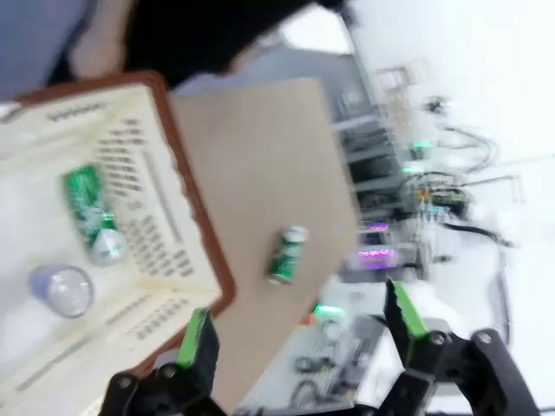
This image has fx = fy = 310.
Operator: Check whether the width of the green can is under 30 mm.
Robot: no
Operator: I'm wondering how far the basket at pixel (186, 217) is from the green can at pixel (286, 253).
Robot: 404 mm
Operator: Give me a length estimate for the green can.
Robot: 137 mm
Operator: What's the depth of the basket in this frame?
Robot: 309 mm
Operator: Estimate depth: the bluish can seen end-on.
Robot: 236 mm
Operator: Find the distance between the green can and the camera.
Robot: 688 mm
